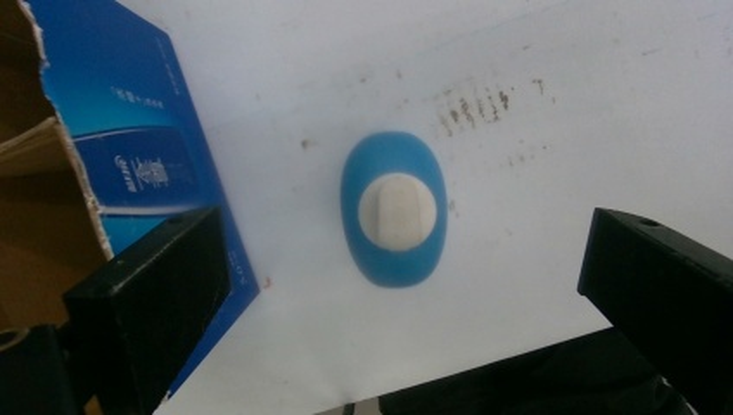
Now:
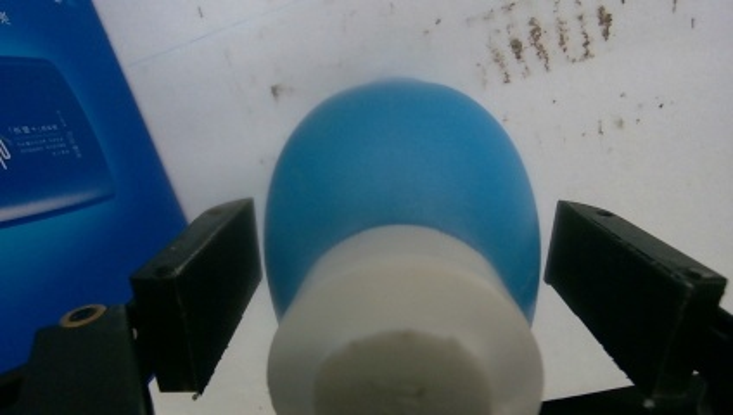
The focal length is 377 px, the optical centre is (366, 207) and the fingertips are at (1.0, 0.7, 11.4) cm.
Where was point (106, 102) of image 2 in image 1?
[198, 152]
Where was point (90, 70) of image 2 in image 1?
[191, 132]
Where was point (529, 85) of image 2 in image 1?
[464, 137]
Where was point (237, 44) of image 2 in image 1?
[280, 115]
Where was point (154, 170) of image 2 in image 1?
[221, 196]
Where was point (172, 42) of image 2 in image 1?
[237, 115]
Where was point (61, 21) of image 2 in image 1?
[179, 105]
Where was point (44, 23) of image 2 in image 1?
[172, 106]
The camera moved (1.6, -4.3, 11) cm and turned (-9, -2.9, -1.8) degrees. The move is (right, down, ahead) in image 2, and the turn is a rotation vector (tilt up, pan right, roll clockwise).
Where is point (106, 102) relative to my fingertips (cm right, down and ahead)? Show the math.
Match in image 1: (198, 152)
Lens distortion: small
Without the rotation = (198, 152) rotated by (9, 2.9, 1.8) degrees = (217, 86)
Shift in x = 217 − 106 = 111 px
Pixels from centre = 217 − 366 = -149 px
Depth = (focal length × move right − pixels from centre × move ahead) ÷ shift = (377 × 1.6 − (-149) × 11) ÷ 111 = (603.2 − (-1639)) ÷ 111 = 2242.2 ÷ 111 = 20.2 cm
Right of the camera ≈ -14.1 cm
Down from the camera ≈ -5.7 cm
Offset = (right, down, depth) − fingertips = (-14.1, -5.7, 20.2) − (1.0, 0.7, 11.4) = (-15.1, -6.4, 8.8) cm
If I closed now, would that point be between the fingertips? no
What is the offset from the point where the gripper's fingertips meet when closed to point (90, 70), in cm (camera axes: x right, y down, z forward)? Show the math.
Match in image 1: (191, 132)
Lens distortion: small
Without the rotation = (191, 132) rotated by (9, 2.9, 1.8) degrees = (210, 65)
Shift in x = 210 − 90 = 120 px
Pixels from centre = 210 − 366 = -156 px
Depth = (focal length × move right − pixels from centre × move ahead) ÷ shift = (377 × 1.6 − (-156) × 11) ÷ 120 = (603.2 − (-1716)) ÷ 120 = 2319.2 ÷ 120 = 19.3 cm
Right of the camera ≈ -14.3 cm
Down from the camera ≈ -7.2 cm
Offset = (right, down, depth) − fingertips = (-14.3, -7.2, 19.3) − (1.0, 0.7, 11.4) = (-15.3, -7.9, 7.9) cm
If I closed now, would that point be between the fingertips? no
